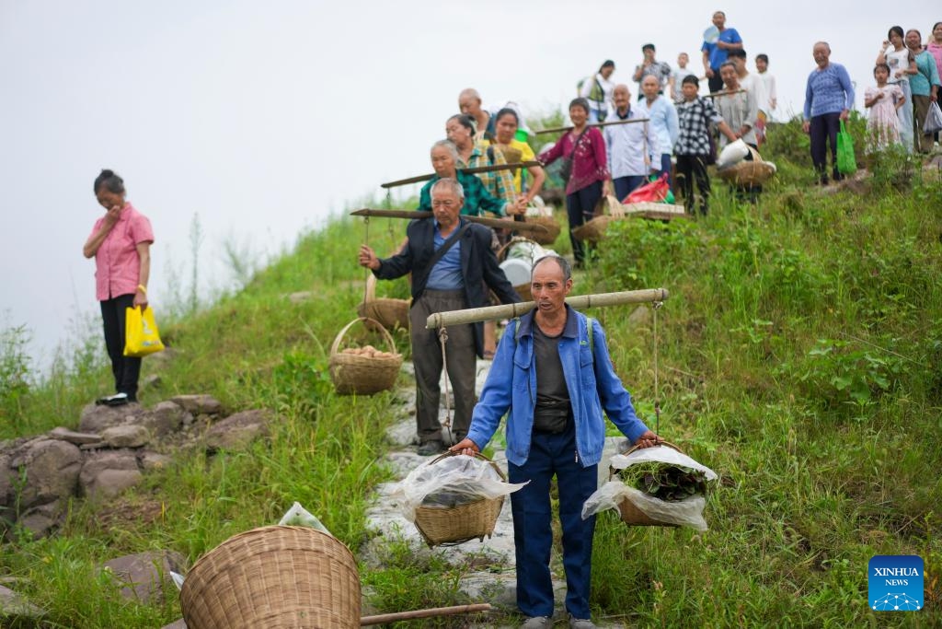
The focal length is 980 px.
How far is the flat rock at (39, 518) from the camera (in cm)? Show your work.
Edge pixels: (16, 525), (68, 503)
Actual size ≈ 41.0 cm
Size in the image = √((68 − 16)² + (525 − 503)²) = 56 px
Depth = focal length × actual size / size in the image = 980 × 41.0 / 56 = 717.5 cm
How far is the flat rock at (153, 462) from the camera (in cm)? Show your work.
Edge pixels: (139, 461), (172, 459)
Actual size ≈ 25.0 cm
Size in the image = √((172 − 139)² + (461 − 459)²) = 33 px
Depth = focal length × actual size / size in the image = 980 × 25.0 / 33 = 742.4 cm
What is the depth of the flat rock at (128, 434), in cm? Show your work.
Edge pixels: (101, 435), (150, 435)
Actual size ≈ 38.9 cm
Size in the image = 150 − 101 = 49 px
Depth = focal length × actual size / size in the image = 980 × 38.9 / 49 = 778.0 cm
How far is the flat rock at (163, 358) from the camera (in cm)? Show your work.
Edge pixels: (148, 366), (181, 351)
Actual size ≈ 38.7 cm
Size in the image = √((181 − 148)² + (366 − 351)²) = 36 px
Depth = focal length × actual size / size in the image = 980 × 38.7 / 36 = 1053.5 cm
